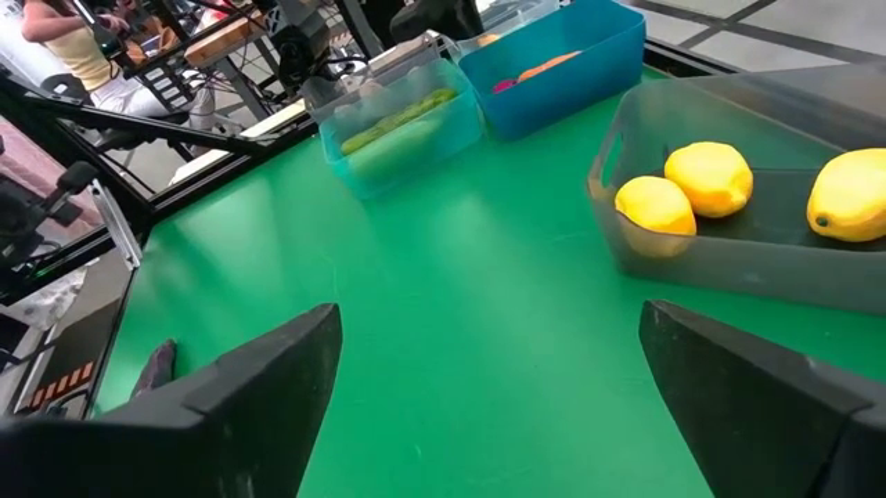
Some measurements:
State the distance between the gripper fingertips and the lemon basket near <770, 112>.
0.352 metres.
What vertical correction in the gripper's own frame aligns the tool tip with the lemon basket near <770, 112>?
0.036 metres up.
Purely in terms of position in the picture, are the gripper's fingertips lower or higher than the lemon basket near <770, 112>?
Lower.
